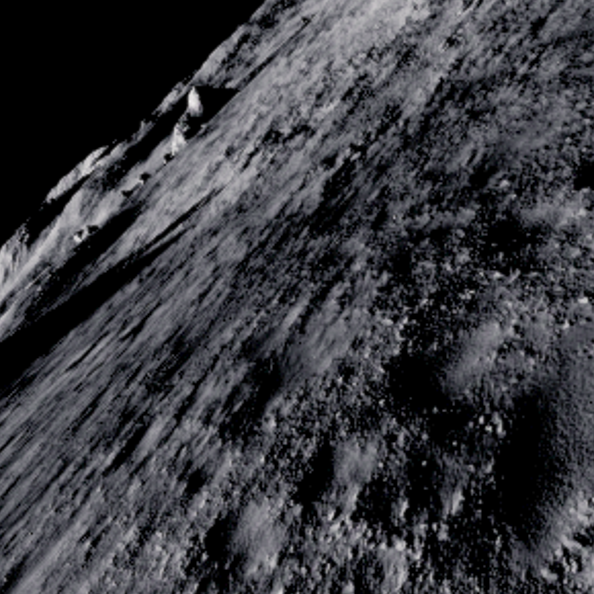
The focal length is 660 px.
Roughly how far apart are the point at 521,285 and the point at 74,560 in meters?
5.58

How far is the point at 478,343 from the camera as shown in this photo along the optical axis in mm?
5490

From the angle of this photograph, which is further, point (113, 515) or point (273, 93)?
point (273, 93)

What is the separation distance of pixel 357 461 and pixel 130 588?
8.18 ft

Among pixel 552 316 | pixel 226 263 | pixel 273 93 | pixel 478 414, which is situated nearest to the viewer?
pixel 478 414

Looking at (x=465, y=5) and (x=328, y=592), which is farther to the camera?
(x=465, y=5)

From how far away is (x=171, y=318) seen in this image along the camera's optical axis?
1523 centimetres

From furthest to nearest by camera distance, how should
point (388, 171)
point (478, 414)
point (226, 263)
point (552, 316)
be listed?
point (226, 263)
point (388, 171)
point (552, 316)
point (478, 414)

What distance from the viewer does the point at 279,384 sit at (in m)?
7.62

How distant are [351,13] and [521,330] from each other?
5621 centimetres

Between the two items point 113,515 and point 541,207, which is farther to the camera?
point 113,515

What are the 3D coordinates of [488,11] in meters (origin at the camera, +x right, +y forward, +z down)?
(5.93, 20.17, -8.91)

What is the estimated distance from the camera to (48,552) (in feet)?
26.4

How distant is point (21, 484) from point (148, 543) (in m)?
6.24

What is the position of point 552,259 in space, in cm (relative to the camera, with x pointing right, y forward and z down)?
(225, 583, -35)

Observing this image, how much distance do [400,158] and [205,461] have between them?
26.8 feet

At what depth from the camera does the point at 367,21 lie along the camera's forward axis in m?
42.5

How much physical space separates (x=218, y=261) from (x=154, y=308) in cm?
226

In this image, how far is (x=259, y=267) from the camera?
533 inches

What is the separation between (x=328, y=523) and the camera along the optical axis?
190 inches

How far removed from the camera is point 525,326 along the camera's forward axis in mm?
5224

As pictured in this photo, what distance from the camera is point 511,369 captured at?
16.0 ft

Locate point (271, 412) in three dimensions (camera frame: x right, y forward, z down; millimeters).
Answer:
(-282, 7100, 1232)
